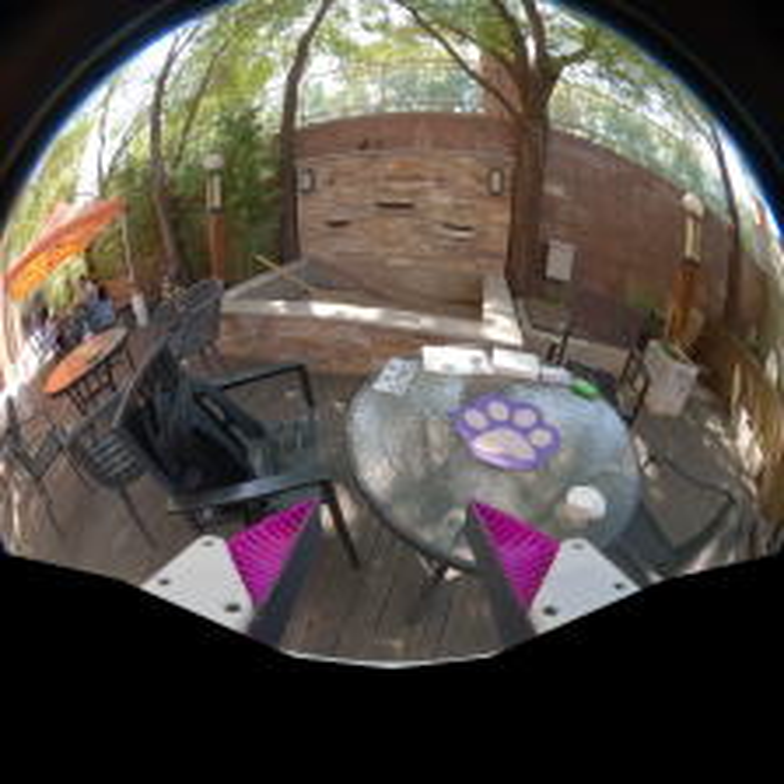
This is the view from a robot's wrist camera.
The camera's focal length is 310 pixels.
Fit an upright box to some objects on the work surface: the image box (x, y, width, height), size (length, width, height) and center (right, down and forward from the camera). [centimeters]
- white round object: [567, 486, 39, 36]; [9.7, 6.6, 2.8]; [39.7, 22.8, 49.9] cm

